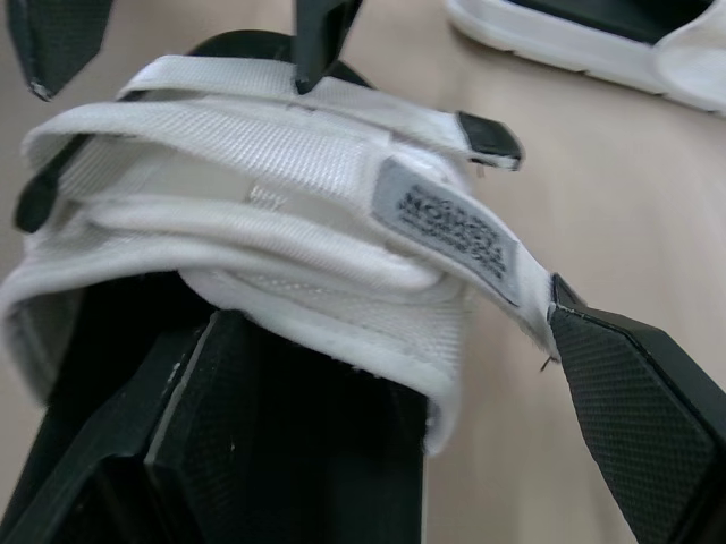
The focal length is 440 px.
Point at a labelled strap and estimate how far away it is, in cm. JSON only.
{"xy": [251, 78], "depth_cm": 9.5}
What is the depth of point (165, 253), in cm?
8.0
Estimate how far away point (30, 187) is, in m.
0.081
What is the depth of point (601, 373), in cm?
7.7
